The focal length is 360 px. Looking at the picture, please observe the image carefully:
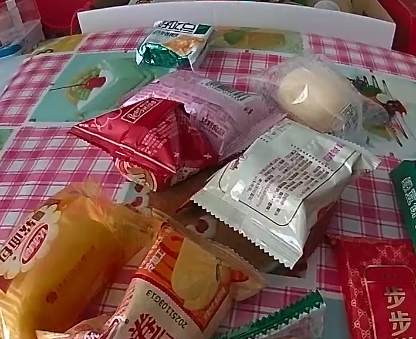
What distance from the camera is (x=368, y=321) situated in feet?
0.502

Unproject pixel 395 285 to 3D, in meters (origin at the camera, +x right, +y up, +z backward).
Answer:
(0.100, -0.055, -0.165)

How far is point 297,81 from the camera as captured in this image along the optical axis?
0.252 metres

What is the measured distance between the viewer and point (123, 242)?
16.5 centimetres

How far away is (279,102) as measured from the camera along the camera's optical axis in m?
0.264

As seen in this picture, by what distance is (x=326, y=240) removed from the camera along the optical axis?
0.657ft

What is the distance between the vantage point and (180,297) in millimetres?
138

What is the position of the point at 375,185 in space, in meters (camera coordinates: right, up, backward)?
(0.116, -0.005, -0.234)

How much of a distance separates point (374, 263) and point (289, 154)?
7.4cm

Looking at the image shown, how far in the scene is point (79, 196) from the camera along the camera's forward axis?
161 mm

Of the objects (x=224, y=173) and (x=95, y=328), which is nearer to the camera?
(x=95, y=328)

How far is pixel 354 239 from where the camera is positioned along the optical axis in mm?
189

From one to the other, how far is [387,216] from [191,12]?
34.3 centimetres

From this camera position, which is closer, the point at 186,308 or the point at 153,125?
the point at 186,308

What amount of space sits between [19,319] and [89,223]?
5.4 centimetres

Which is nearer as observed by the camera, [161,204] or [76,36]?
[161,204]

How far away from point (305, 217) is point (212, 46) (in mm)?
260
